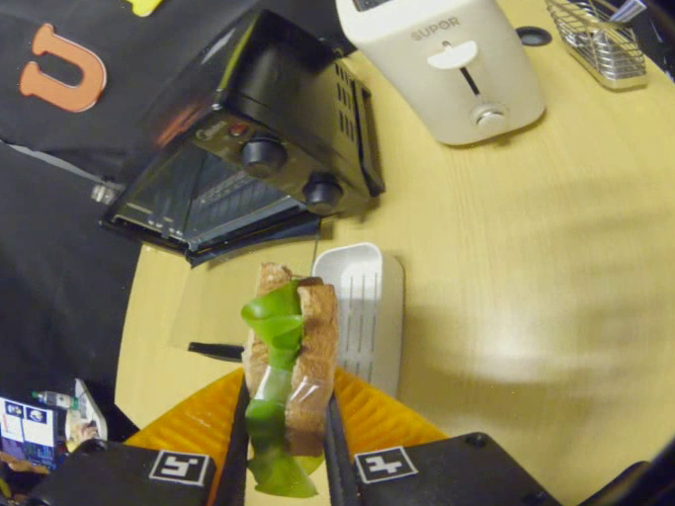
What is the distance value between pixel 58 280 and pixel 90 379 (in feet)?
1.613

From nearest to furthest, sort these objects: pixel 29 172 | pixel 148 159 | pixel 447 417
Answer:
pixel 447 417, pixel 148 159, pixel 29 172

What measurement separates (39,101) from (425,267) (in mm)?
1119

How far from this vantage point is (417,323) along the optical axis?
0.252 metres

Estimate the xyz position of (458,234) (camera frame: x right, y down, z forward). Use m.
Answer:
(0.105, -0.017, 0.261)

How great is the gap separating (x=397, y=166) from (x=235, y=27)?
256mm

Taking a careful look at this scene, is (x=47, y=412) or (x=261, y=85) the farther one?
(x=47, y=412)

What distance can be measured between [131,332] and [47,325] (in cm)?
60.8

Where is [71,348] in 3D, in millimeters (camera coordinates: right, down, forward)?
(-1022, 454, 877)

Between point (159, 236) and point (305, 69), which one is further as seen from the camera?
point (159, 236)

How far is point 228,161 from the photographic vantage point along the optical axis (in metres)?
0.237

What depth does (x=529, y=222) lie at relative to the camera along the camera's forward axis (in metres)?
0.224

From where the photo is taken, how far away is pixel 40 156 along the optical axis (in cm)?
78.6

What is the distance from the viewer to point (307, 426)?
0.319ft

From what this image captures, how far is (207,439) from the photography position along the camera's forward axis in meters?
0.076

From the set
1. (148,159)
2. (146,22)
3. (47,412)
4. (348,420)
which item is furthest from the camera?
(47,412)

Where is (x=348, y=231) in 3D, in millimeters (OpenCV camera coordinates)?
(12, -25, 332)

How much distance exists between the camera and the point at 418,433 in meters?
0.085

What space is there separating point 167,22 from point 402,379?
0.770 metres

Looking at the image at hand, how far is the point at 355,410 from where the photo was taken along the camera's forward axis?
0.333ft

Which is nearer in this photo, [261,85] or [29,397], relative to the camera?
[261,85]

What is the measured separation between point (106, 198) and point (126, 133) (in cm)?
46.5

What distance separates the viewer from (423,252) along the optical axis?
0.274m
